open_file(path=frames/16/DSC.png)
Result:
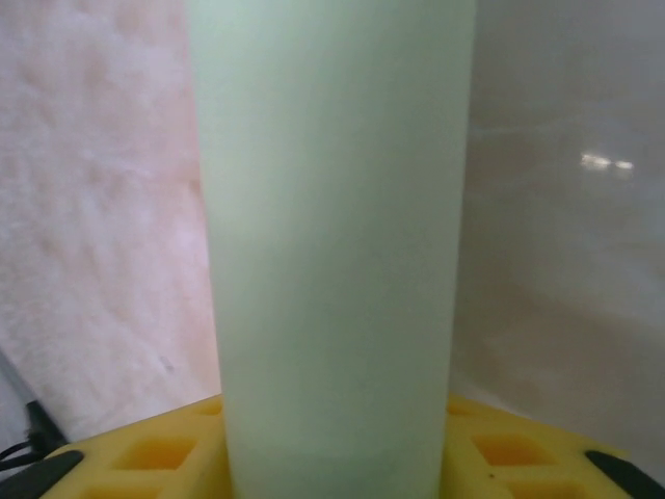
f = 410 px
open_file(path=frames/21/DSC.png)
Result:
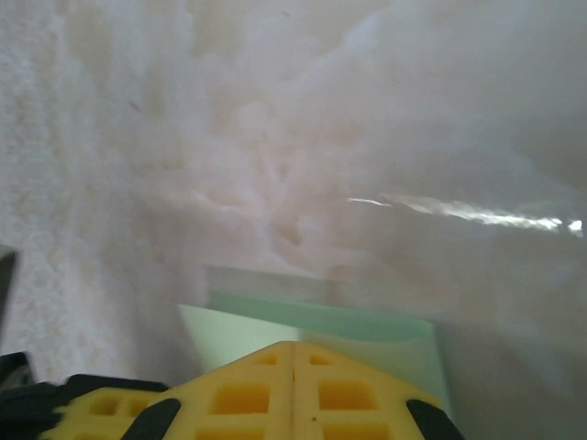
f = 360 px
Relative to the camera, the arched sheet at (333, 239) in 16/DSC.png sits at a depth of 0.05 m.
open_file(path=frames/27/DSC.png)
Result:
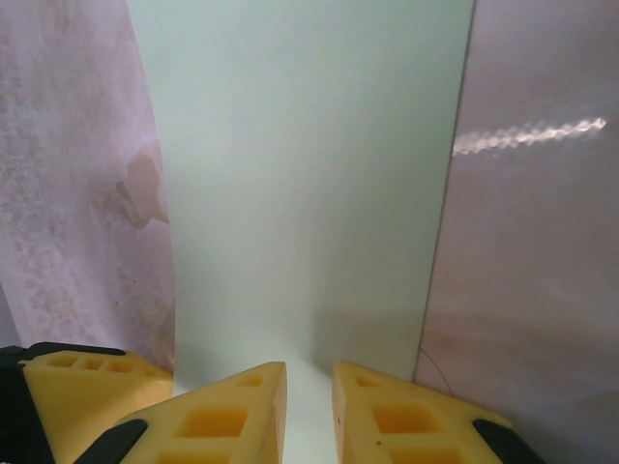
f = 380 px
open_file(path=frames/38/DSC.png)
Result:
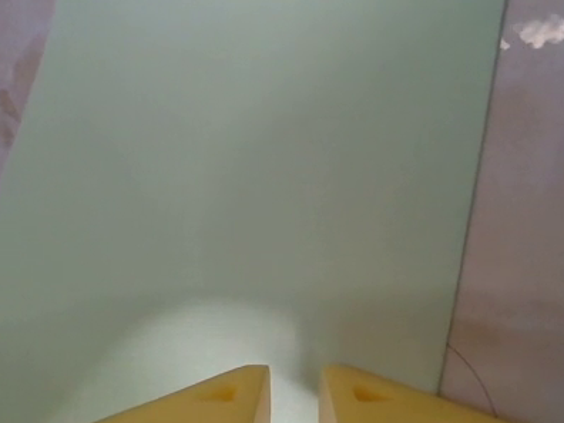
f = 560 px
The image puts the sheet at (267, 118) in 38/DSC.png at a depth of 0.09 m.
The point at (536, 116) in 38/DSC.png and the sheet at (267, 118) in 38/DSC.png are 0.04 m apart.
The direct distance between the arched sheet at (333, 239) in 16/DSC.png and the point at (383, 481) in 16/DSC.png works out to 0.04 m.
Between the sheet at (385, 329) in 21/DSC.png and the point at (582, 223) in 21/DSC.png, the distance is 0.05 m.
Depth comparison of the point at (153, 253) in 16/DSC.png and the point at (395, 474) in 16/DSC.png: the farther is the point at (153, 253) in 16/DSC.png.
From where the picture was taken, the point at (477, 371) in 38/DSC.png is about 0.07 m away.
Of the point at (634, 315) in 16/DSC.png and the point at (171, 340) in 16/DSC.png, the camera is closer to the point at (634, 315) in 16/DSC.png.
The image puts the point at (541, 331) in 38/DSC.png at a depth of 0.07 m.
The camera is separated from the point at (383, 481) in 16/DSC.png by 0.06 m.
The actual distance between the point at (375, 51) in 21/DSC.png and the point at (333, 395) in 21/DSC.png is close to 0.08 m.
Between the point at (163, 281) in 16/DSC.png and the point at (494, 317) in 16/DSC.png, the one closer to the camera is the point at (494, 317) in 16/DSC.png.
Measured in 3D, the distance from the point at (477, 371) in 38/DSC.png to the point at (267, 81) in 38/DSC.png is 0.05 m.
